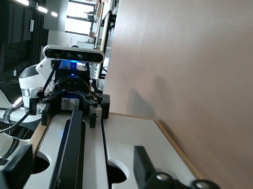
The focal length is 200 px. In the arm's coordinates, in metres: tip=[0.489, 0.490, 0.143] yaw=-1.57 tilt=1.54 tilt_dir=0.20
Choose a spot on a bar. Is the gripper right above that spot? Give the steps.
Bar: at (68, 161)
Going straight down, the gripper lands at: (251, 173)
Offset right in the picture ≈ -0.008 m
Offset up in the picture ≈ -0.004 m
Picture right, in the arm's axes = (cos(yaw), sin(yaw)) = (cos(-1.57), sin(-1.57)) = (0.001, -1.000)
Picture up, in the arm's axes = (-sin(yaw), cos(yaw)) = (1.000, 0.001)
Move = offset right × picture right + offset up × picture up = -0.008 × (0.001, -1.000) + (-0.004) × (1.000, 0.001) = (-0.004, 0.008) m
Goal = tip + move = (0.489, 0.490) + (-0.004, 0.008) = (0.485, 0.498) m
Distance to move = √((-0.004)² + 0.008²) = 0.009 m
Lined up (within 0.02 m)? 0.009 < 0.02, so yes
